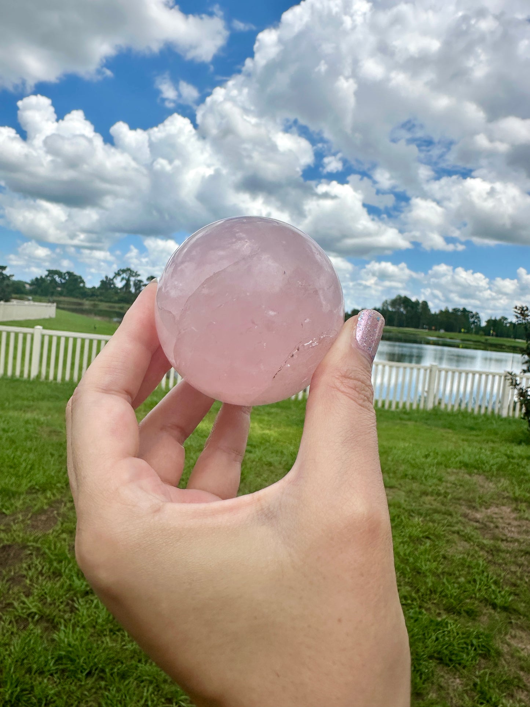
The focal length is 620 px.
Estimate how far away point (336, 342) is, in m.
0.211
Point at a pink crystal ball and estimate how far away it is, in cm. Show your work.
Location: (249, 309)
Opposite edges: (202, 392), (294, 228)
Apparent span = √((294 - 202)² + (392 - 228)²) = 188 px
True span ≈ 6.3 cm
Depth = focal length × true span / apparent span = 620 × 6.3 / 188 = 20.8 cm
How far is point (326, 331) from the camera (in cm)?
21.3
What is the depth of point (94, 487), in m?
0.182
